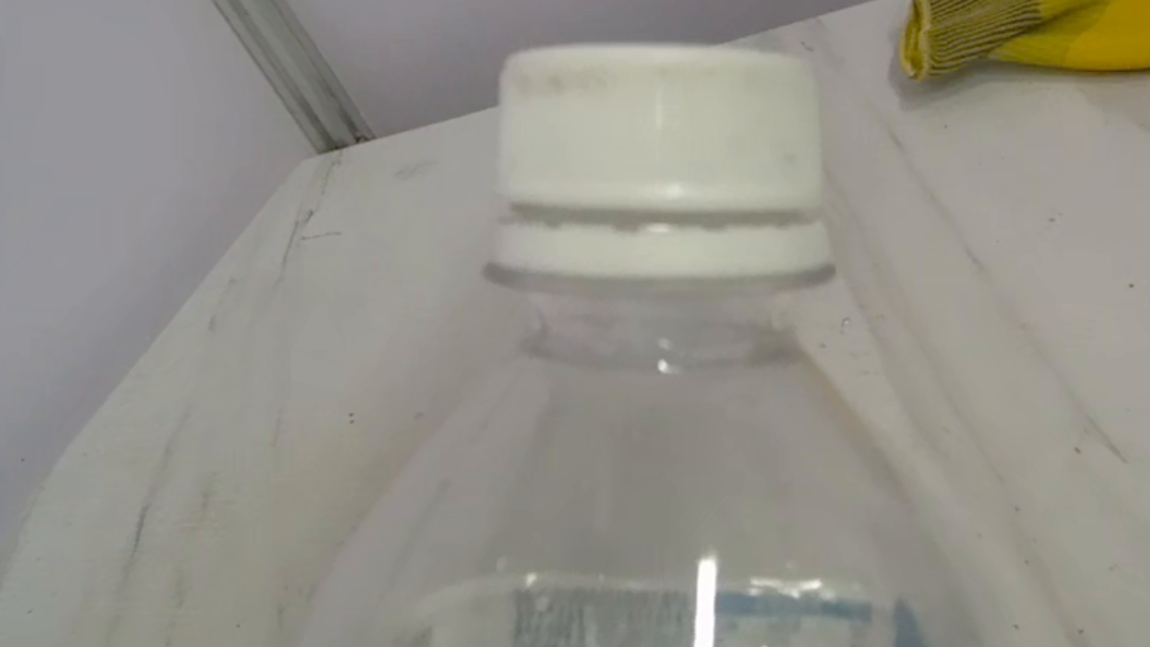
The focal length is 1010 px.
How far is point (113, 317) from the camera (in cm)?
62.3
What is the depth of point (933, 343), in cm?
34.5
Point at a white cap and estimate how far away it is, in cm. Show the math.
Location: (653, 146)
Opposite edges: (499, 162), (820, 162)
Size in pixels = 820 - 499 = 321 px
Physical size ≈ 2.6 cm
Distance = focal length * physical size / size in pixels = 1010 * 2.6 / 321 = 8.2 cm
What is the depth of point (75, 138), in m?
0.62
